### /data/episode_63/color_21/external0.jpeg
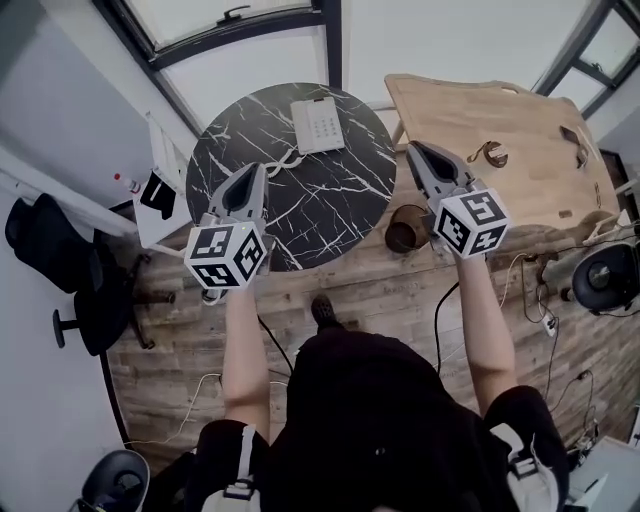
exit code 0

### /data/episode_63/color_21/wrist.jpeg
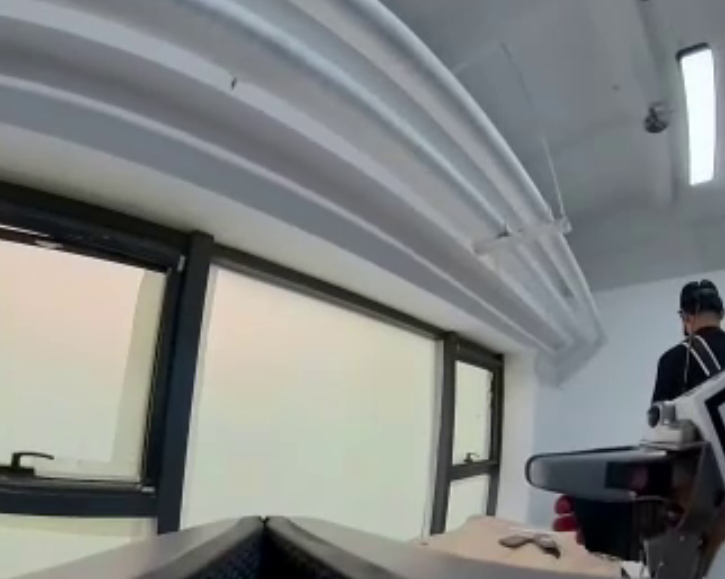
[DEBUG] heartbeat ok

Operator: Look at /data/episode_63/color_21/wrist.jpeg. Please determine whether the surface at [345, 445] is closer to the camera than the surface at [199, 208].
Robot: no
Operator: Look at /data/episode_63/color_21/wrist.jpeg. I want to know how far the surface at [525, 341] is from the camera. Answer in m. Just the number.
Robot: 2.63
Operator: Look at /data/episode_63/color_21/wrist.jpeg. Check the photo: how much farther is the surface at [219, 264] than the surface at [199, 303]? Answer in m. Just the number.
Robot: 0.18
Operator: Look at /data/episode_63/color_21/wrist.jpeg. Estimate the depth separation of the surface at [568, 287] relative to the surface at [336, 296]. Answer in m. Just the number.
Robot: 0.54
